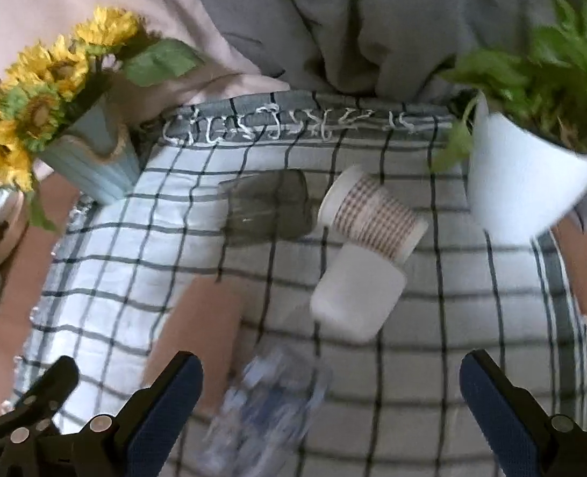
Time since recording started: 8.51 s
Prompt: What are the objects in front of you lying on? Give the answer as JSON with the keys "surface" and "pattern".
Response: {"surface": "cloth", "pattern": "white with dark grid lines"}

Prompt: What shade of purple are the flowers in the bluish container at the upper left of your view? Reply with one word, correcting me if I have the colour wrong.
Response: Yellow

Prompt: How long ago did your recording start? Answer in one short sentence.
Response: The recording started 8.51 s ago.

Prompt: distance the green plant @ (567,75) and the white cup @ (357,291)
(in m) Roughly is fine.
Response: About 0.26 metres

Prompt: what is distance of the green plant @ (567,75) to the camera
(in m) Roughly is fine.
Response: About 0.18 metres

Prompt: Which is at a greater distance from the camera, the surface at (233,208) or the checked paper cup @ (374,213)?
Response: The surface at (233,208)

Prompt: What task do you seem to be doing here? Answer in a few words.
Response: Picking up or sorting cups

